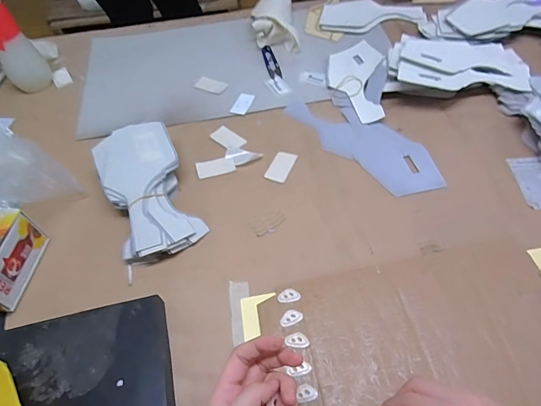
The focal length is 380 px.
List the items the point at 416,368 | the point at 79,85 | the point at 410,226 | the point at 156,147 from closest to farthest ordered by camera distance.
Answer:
the point at 416,368 < the point at 410,226 < the point at 156,147 < the point at 79,85

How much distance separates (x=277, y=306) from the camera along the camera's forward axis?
0.424 meters

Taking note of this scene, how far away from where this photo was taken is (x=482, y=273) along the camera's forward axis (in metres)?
0.427

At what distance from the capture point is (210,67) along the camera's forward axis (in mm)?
699

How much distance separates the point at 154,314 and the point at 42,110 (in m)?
0.449

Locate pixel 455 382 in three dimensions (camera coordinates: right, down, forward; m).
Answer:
(0.182, 0.177, 0.357)

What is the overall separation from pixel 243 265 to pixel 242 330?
0.080 metres

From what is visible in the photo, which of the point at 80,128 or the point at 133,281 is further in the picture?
the point at 80,128

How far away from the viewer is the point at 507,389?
0.349 meters

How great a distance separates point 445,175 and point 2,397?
21.88 inches

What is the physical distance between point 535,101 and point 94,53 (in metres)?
0.742

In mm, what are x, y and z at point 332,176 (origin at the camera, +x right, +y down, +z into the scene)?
(86, -34, 525)

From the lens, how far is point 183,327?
0.417 meters

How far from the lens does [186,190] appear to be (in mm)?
536

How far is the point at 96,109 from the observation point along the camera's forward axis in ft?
2.116

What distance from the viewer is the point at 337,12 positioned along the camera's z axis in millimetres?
780

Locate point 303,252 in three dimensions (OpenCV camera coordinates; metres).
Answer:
(0.040, 0.063, 0.461)

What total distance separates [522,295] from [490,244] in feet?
0.218

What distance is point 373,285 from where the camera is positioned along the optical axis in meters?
0.424

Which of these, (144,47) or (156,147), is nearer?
(156,147)

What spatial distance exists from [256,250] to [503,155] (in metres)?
0.370

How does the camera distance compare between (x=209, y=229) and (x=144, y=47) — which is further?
(x=144, y=47)

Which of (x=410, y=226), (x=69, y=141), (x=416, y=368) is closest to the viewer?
(x=416, y=368)
